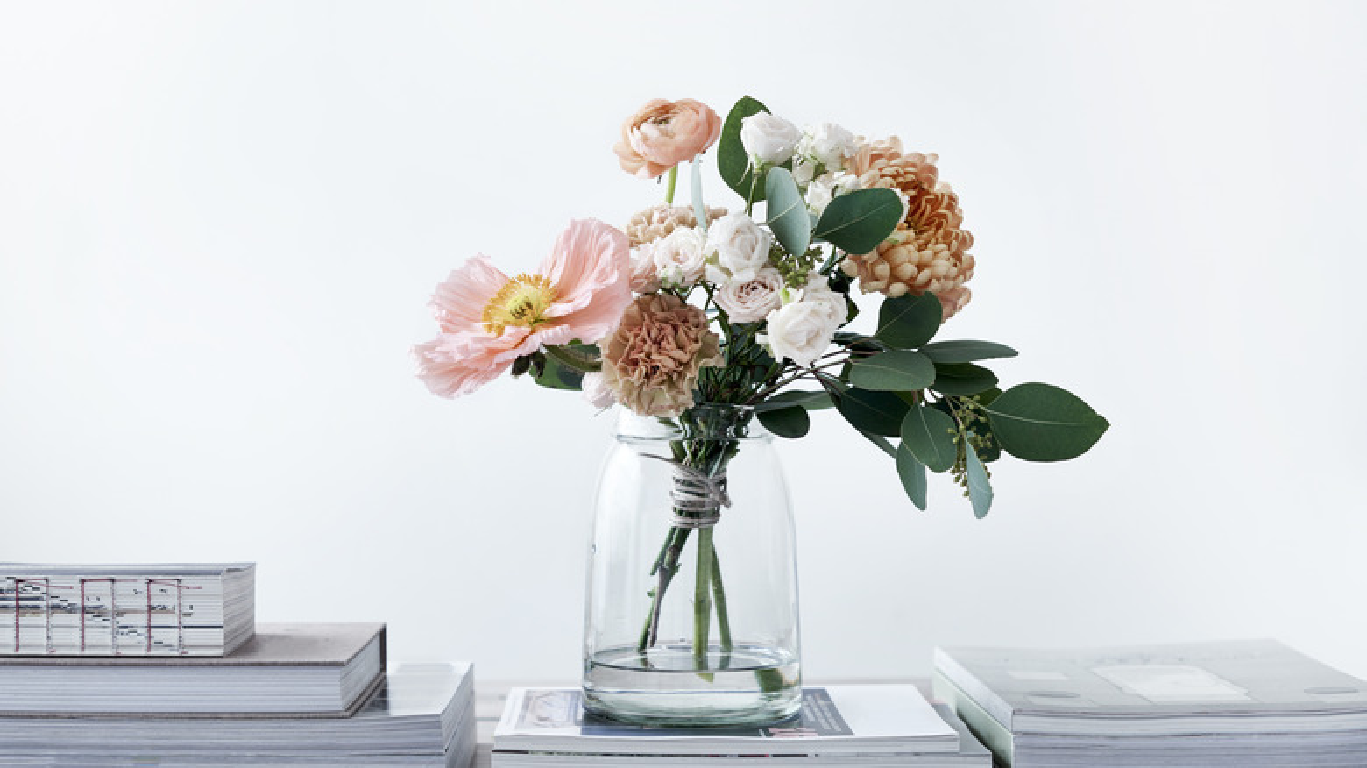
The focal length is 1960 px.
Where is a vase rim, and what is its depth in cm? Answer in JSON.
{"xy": [694, 425], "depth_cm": 103.7}
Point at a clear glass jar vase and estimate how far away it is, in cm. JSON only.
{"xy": [693, 574], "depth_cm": 104.7}
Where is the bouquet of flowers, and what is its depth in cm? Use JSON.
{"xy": [763, 309], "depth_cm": 96.5}
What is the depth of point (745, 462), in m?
1.055
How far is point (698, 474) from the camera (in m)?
1.038
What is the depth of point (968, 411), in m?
1.016
